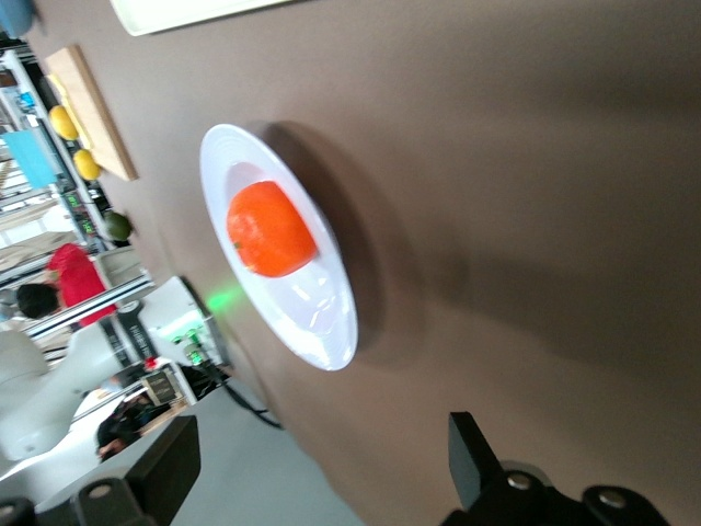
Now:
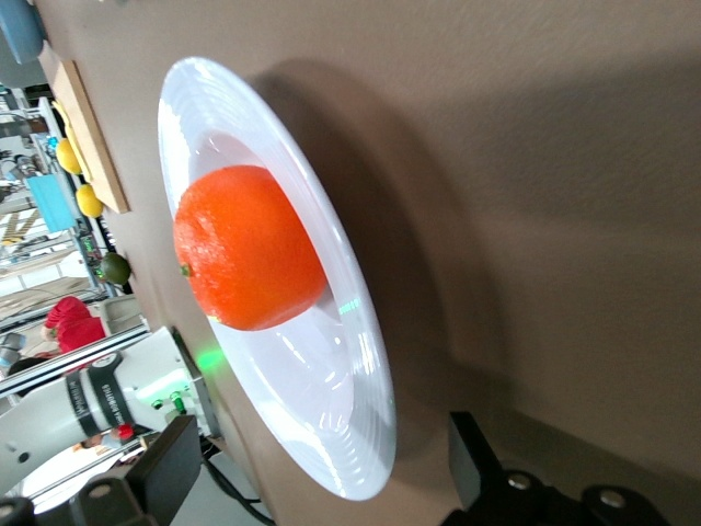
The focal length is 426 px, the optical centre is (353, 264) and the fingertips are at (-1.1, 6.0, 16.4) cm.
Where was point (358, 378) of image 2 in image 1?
[338, 300]
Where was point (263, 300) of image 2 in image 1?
[283, 260]
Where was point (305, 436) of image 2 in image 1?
[306, 338]
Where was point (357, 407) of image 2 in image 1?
[338, 316]
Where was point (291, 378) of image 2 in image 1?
[296, 305]
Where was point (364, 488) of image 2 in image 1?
[342, 359]
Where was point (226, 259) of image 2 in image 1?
[262, 238]
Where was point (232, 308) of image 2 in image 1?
[264, 265]
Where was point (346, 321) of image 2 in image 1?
[329, 268]
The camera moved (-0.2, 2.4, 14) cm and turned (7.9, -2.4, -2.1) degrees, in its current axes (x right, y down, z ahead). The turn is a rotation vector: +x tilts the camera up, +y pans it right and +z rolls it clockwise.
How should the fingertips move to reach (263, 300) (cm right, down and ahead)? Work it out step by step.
In image 1: (283, 260)
Lens distortion: small
Corrected for the turn = (283, 260) rotated by (-7.9, 2.4, 2.1) degrees = (300, 317)
Parallax in x = 300 - 263 = 37 px
Pixels from centre = 300 - 353 = -53 px
Depth = (focal length · move right - pixels from centre · move ahead) / parallax = (426 · (-0.2) - (-53) · 14) / 37 = (-85.2 - (-742)) / 37 = 656.8 / 37 = 17.8 cm
Right of the camera = (x - centre x) · depth / focal length = (263 - 353) · 17.8 / 426 = -3.8 cm
Down from the camera = (y - centre y) · depth / focal length = (300 - 264) · 17.8 / 426 = 1.5 cm
From the fingertips = (right, down, depth) - fingertips = (-3.8, 1.5, 17.8) - (-1.1, 6.0, 16.4) = (-2.7, -4.5, 1.4) cm
Would closing now pinch that exact spot? no
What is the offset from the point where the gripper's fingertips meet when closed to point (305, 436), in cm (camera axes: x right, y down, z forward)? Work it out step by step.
In image 1: (306, 338)
Lens distortion: small
Corrected for the turn = (306, 338) rotated by (-7.9, 2.4, 2.1) degrees = (319, 398)
Parallax in y = 398 - 436 = -38 px
Pixels from centre = 398 - 264 = 134 px
Depth = (focal length · move down - pixels from centre · move ahead) / parallax = (426 · 2.4 - 134 · 14) / (-38) = (1022.4 - 1876) / (-38) = -853.6 / (-38) = 22.5 cm
Right of the camera = (x - centre x) · depth / focal length = (305 - 353) · 22.5 / 426 = -2.5 cm
Down from the camera = (y - centre y) · depth / focal length = (436 - 264) · 22.5 / 426 = 9.1 cm
From the fingertips = (right, down, depth) - fingertips = (-2.5, 9.1, 22.5) - (-1.1, 6.0, 16.4) = (-1.4, 3.1, 6.1) cm
Would closing now pinch that exact spot? no
